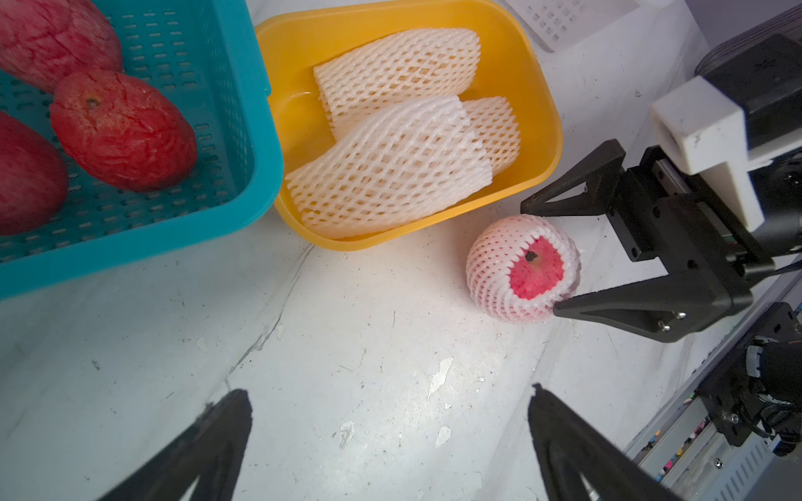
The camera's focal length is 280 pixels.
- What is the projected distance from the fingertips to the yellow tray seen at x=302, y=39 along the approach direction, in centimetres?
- 18.9 cm
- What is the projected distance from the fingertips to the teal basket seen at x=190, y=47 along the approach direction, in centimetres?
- 22.2 cm
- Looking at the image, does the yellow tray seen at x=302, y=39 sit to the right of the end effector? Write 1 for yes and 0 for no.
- 0
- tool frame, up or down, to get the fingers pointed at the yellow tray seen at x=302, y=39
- up
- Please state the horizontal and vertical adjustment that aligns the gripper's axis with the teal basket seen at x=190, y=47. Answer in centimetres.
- 17.2 cm to the left / 12.2 cm up
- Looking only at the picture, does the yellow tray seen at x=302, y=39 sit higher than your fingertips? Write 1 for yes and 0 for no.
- 1
